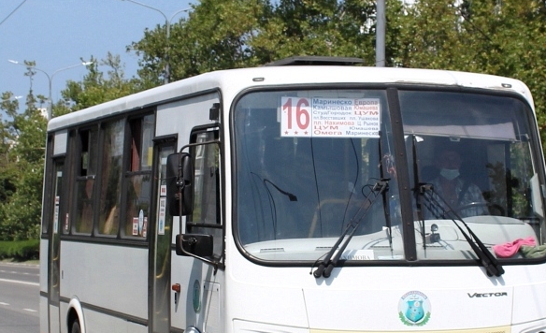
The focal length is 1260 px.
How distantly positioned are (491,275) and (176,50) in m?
50.6

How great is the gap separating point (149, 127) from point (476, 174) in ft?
9.40

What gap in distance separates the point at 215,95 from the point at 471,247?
1.93 metres

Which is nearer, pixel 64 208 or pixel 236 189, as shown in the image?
pixel 236 189

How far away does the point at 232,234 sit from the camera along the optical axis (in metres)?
7.74

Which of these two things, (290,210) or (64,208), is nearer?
(290,210)

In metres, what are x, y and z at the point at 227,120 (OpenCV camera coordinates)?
(-0.29, -0.29, 8.03)

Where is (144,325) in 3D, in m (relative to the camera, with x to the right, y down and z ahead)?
(-0.96, 1.19, 9.52)

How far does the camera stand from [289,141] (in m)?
8.01

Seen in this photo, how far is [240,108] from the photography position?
8.06m

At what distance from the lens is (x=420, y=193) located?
25.8 ft

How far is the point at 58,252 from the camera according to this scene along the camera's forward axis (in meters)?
12.7

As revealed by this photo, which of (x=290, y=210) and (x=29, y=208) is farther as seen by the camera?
(x=29, y=208)

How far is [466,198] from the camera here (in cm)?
805

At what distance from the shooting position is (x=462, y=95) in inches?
330

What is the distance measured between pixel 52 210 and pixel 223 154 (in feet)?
18.2

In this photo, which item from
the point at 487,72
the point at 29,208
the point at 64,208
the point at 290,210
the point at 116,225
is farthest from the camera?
the point at 29,208

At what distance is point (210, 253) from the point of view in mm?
7819

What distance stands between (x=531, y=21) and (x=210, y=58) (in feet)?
81.5

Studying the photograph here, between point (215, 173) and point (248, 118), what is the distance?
1.38 feet

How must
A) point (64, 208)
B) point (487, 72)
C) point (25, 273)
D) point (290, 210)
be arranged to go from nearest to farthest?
point (290, 210) → point (64, 208) → point (487, 72) → point (25, 273)

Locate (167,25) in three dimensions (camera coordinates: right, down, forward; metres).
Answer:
(-4.63, -6.21, 56.23)

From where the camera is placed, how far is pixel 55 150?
13.2 meters
